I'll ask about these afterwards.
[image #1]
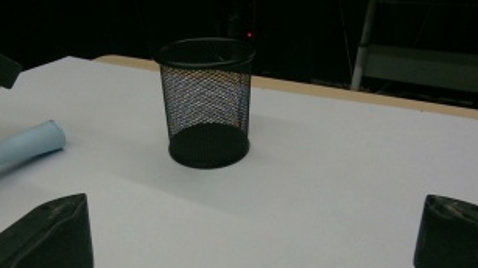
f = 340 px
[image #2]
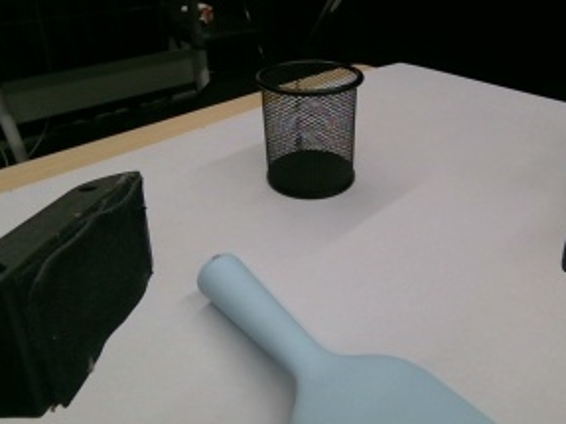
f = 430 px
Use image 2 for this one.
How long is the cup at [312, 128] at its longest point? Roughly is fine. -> Maybe 13 cm.
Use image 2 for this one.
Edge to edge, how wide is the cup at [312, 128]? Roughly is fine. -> Somewhere near 7 cm.
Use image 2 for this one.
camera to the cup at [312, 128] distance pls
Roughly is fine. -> About 34 cm from the camera.
